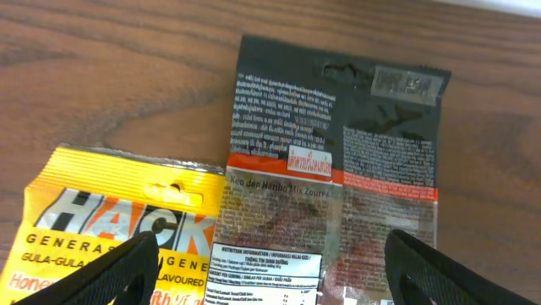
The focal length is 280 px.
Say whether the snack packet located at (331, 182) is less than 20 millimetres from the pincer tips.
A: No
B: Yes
A: No
